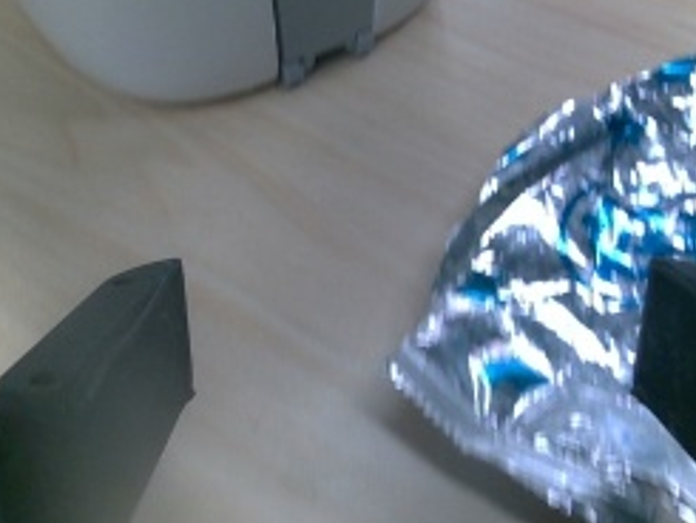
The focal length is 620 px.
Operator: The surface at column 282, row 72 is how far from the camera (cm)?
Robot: 22.4
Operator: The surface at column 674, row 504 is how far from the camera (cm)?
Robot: 13.7
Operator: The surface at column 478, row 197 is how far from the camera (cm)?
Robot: 20.2
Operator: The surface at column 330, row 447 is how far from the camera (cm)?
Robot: 16.0
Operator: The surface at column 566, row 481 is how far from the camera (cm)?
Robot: 14.1
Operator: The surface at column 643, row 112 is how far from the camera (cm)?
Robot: 18.5
